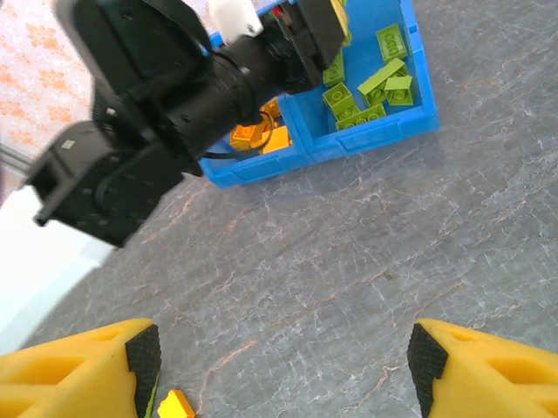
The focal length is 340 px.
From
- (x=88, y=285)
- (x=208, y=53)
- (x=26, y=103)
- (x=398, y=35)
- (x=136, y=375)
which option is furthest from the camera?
(x=26, y=103)

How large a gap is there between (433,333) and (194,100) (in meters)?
0.210

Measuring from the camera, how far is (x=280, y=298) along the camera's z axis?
0.416 metres

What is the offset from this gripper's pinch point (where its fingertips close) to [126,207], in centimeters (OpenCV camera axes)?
(-10.1, -3.4, 12.6)

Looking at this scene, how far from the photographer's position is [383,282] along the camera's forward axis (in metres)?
0.366

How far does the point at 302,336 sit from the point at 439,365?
0.326 metres

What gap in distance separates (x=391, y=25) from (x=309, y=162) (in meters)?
0.250

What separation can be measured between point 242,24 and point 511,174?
0.303 meters

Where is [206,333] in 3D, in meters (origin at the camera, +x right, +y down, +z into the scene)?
(-0.100, 0.167, 0.444)

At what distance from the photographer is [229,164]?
51.6 cm

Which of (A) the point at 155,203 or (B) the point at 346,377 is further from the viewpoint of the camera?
(B) the point at 346,377

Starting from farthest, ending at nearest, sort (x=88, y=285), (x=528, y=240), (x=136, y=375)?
(x=88, y=285)
(x=528, y=240)
(x=136, y=375)

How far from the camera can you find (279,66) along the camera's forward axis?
272 millimetres

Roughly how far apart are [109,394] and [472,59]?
0.506 meters

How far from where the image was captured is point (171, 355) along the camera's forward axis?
0.456 m

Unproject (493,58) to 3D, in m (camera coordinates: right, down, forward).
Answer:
(0.259, -0.182, 0.416)

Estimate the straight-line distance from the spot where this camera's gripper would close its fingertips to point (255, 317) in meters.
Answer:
0.346

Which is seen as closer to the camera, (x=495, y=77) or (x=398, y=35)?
(x=495, y=77)

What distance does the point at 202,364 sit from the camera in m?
0.428

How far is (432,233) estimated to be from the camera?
0.363 m

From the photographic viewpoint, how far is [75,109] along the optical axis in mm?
737

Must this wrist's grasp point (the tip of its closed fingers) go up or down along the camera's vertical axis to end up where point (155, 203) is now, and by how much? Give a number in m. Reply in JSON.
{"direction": "up", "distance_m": 0.037}

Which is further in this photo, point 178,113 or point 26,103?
point 26,103

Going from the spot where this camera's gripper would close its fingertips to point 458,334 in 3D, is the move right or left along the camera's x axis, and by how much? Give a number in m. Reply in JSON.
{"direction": "right", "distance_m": 0.041}

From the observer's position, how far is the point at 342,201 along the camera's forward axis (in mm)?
432

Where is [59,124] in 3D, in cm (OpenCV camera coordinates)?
(-50.9, -18.8, 77.1)

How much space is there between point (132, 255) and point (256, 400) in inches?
13.04
